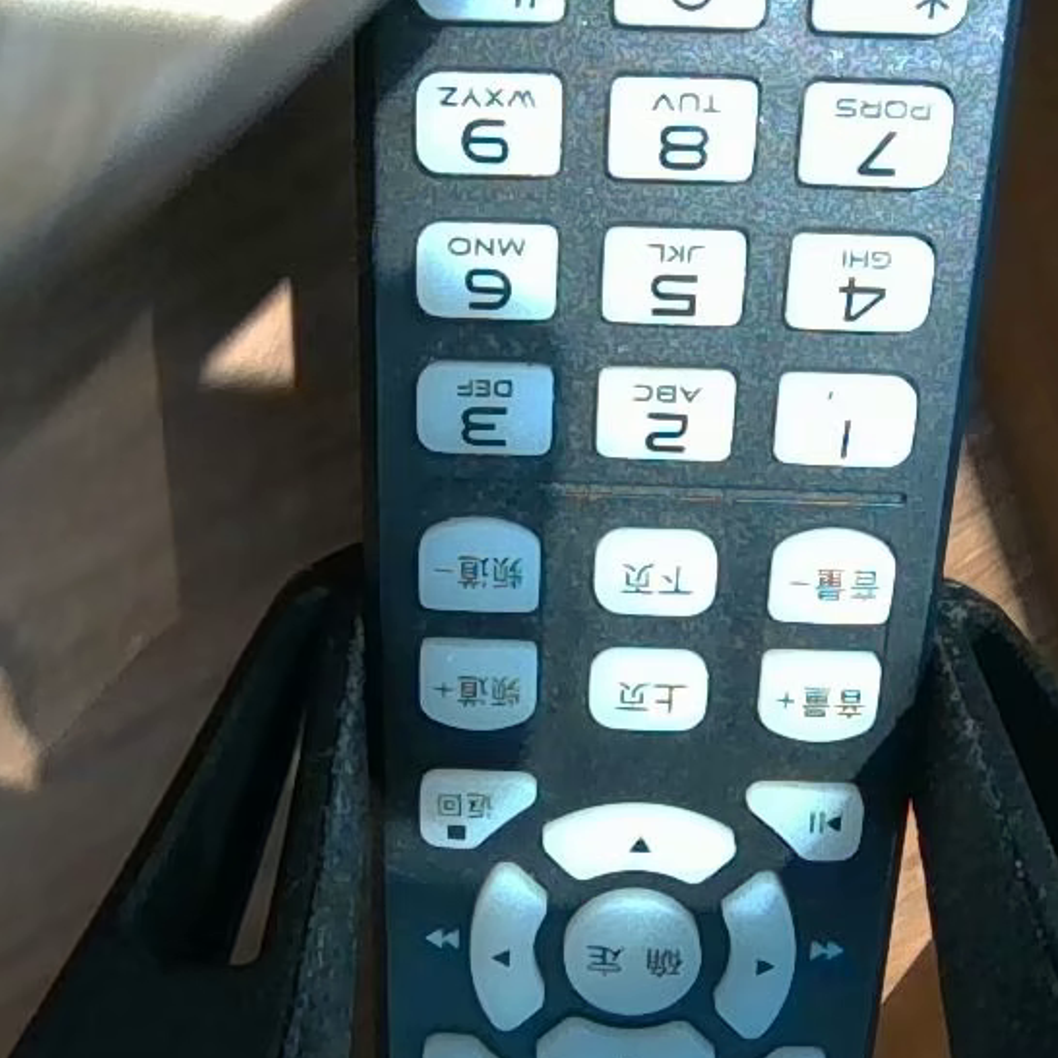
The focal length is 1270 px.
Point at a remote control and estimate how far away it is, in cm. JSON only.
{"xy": [684, 99], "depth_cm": 8.5}
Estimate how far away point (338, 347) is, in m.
0.16
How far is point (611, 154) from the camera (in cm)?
8.6
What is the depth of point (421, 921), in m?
0.10
